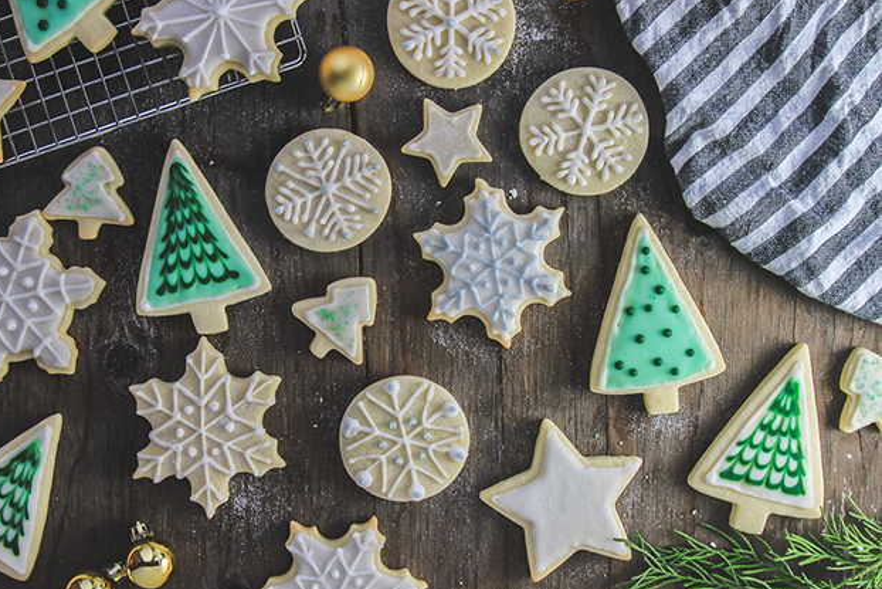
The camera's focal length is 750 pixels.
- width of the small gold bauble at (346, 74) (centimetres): 2.7
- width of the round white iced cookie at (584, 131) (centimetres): 6.4
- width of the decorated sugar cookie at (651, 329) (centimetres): 5.5
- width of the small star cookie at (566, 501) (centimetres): 7.5
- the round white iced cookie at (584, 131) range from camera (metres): 0.378
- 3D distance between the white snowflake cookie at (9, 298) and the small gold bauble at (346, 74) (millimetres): 203
